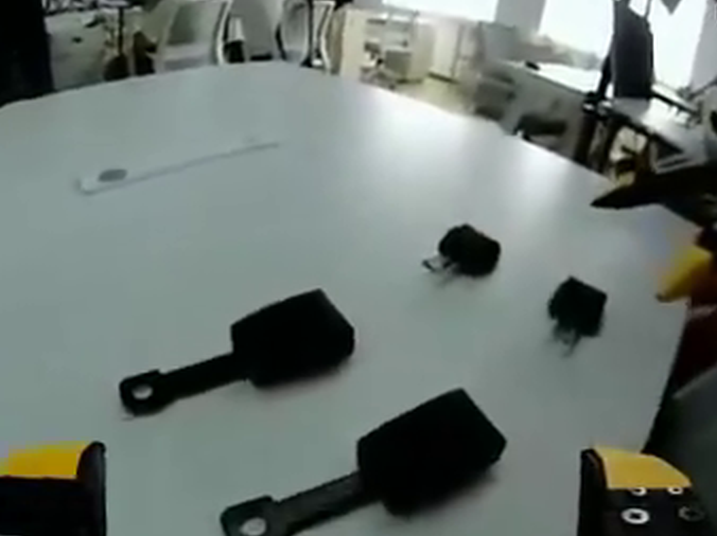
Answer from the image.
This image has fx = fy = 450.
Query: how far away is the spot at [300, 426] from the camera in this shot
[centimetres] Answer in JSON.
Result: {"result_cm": 26.6}
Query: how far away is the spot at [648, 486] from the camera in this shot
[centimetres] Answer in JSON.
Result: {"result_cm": 7.9}
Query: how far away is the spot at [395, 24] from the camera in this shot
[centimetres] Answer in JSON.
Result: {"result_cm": 397.7}
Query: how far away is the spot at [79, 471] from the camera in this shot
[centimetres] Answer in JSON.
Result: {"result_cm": 8.0}
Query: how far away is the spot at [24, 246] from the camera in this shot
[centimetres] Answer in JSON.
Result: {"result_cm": 35.8}
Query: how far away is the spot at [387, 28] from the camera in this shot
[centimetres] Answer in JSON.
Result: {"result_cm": 398.6}
